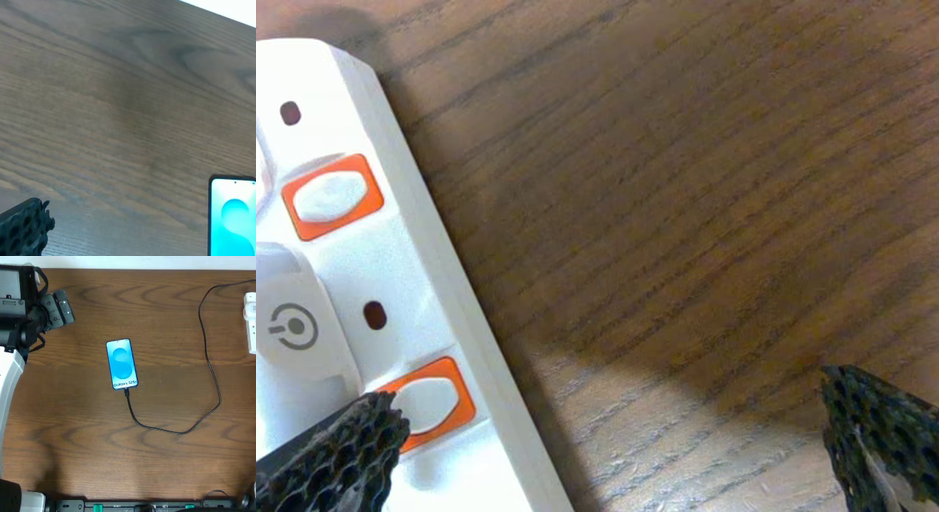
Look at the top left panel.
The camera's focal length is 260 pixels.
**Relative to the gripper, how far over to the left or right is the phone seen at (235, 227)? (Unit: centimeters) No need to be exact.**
right: 10 cm

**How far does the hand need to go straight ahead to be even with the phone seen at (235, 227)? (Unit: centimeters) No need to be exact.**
roughly 18 cm

